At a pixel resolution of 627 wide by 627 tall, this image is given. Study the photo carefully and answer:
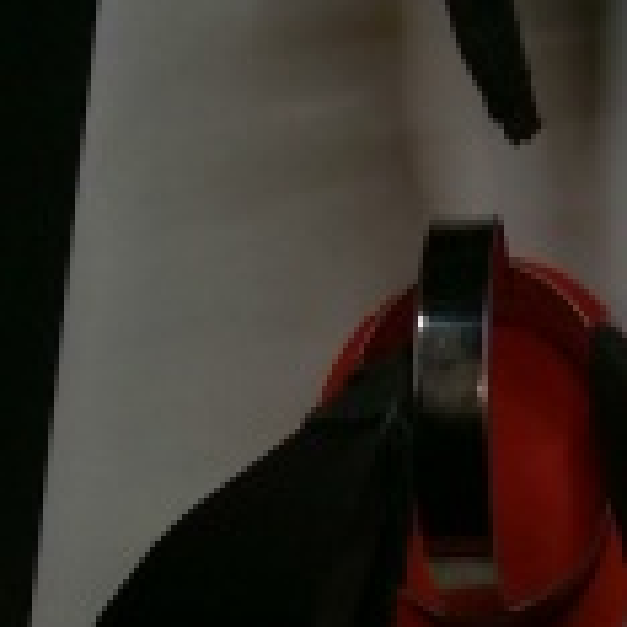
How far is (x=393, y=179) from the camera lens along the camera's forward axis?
227 mm

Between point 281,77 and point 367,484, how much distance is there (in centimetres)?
16.3

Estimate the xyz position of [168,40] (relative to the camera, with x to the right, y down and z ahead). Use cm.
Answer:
(-4.3, -6.2, 26.2)

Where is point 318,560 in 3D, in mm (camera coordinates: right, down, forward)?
(1, 18, 84)

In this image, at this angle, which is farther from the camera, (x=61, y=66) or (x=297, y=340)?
(x=61, y=66)

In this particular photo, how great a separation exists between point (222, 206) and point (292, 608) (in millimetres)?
170

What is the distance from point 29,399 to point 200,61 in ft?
0.282

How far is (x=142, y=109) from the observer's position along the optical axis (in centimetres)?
25.7

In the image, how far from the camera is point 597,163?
21.1 centimetres

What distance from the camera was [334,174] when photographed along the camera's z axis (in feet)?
0.763

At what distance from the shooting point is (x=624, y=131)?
0.695ft

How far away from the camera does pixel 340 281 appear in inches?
8.77

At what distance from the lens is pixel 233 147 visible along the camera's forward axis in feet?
0.802

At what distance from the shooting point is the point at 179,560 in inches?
3.39

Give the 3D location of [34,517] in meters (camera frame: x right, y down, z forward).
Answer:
(-0.069, 0.038, 0.228)

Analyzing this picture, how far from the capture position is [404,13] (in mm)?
242

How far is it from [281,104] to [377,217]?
0.041 m

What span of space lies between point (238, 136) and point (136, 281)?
0.041 m

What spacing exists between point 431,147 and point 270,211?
46 millimetres

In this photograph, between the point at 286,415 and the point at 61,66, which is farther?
the point at 61,66
